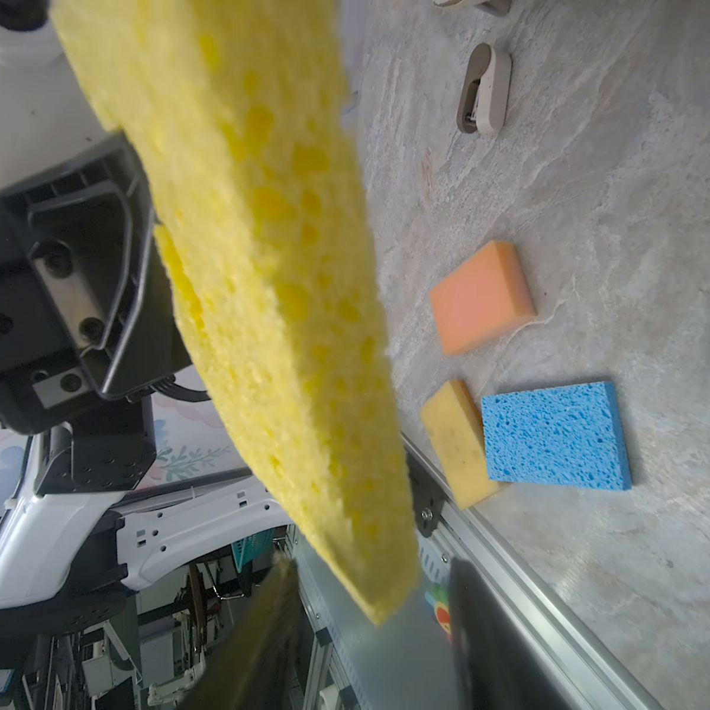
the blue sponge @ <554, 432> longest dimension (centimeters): 12.0
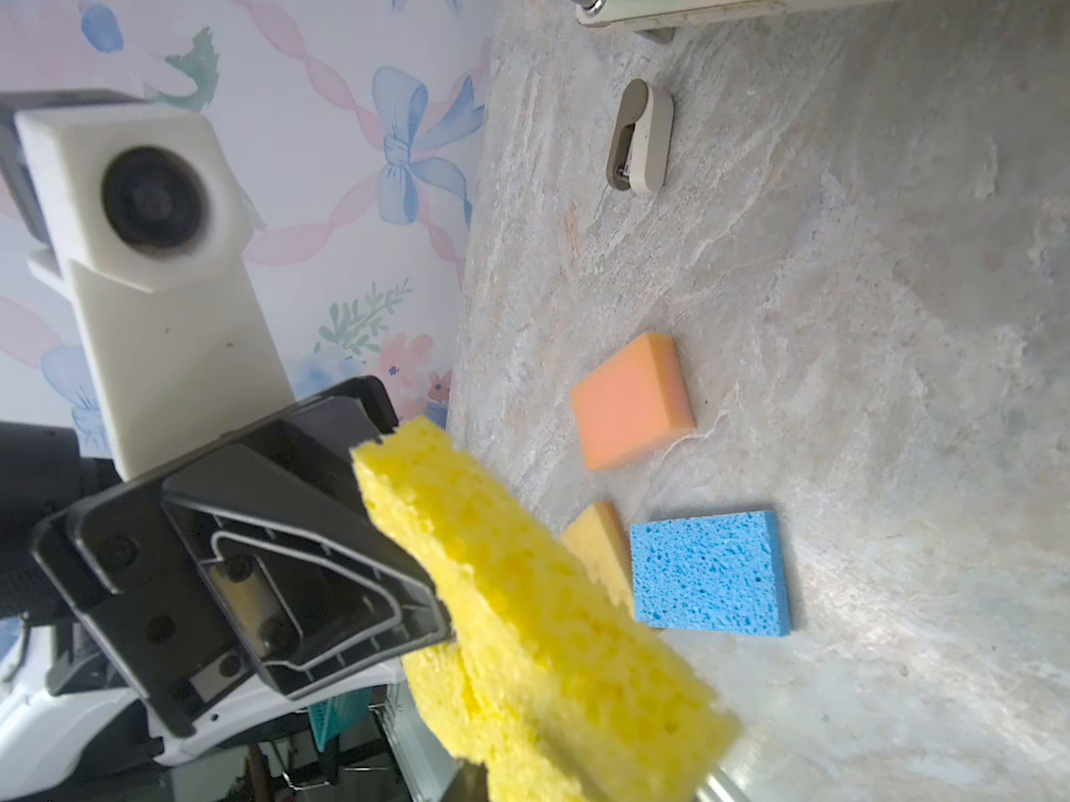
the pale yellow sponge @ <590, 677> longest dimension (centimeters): 8.0
